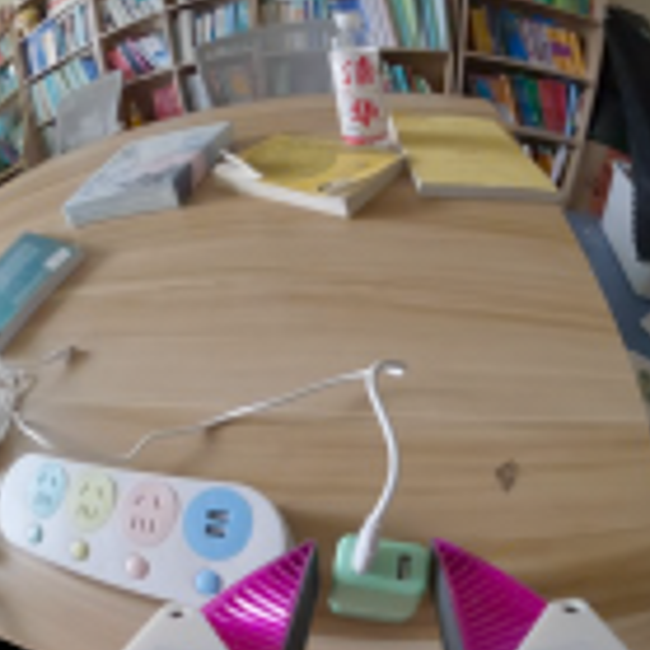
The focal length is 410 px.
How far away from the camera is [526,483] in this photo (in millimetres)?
215

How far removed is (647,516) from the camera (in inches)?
7.13

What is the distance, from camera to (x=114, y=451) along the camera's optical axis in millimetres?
264

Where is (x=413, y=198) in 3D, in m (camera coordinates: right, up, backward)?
(0.096, 0.145, -0.441)

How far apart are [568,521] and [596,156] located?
1.884 metres

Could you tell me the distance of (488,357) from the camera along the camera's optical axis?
11.16 inches

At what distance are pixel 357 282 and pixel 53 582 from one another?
345 mm

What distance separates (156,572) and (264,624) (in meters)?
0.128

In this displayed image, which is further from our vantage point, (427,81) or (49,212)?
(427,81)

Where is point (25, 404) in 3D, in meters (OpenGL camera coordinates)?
(-0.292, -0.061, -0.307)

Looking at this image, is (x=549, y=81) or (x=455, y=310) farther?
(x=549, y=81)

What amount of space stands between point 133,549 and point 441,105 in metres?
0.819

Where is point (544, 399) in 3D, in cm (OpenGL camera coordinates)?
(15.3, -4.9, -25.4)

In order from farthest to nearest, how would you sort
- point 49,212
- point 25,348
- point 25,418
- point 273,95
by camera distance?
1. point 273,95
2. point 49,212
3. point 25,348
4. point 25,418

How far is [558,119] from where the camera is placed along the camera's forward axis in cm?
144.1

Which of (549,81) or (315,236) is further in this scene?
(549,81)

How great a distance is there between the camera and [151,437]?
0.879ft

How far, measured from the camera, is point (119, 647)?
0.540 ft

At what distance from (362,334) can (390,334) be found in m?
0.021

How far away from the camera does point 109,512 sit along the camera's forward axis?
20.0cm

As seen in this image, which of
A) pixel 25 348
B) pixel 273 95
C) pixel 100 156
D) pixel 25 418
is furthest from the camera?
pixel 273 95

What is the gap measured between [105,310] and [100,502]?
0.225 metres

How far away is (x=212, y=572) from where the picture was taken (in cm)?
17.4
